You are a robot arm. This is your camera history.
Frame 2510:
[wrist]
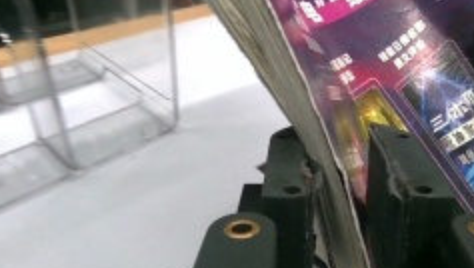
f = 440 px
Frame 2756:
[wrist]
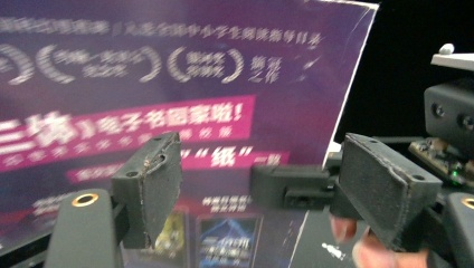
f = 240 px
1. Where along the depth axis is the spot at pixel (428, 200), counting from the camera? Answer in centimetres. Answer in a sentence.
In camera coordinates, the spot at pixel (428, 200) has a depth of 7.7cm.
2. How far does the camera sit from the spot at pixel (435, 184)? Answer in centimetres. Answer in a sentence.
The camera is separated from the spot at pixel (435, 184) by 7.6cm.
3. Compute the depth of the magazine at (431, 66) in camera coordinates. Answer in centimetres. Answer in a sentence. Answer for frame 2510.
Seen from the camera, the magazine at (431, 66) lies at a depth of 18.3cm.
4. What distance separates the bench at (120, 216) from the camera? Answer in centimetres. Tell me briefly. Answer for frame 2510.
The bench at (120, 216) is at a depth of 29.1cm.
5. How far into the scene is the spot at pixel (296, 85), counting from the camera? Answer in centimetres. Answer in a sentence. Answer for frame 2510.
The range from the camera to the spot at pixel (296, 85) is 10.3cm.
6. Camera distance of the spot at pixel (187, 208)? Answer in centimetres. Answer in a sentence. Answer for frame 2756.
As far as I can tell, the spot at pixel (187, 208) is 18.4cm from the camera.
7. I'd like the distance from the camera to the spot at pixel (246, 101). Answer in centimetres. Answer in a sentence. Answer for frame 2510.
Seen from the camera, the spot at pixel (246, 101) lies at a depth of 51.8cm.
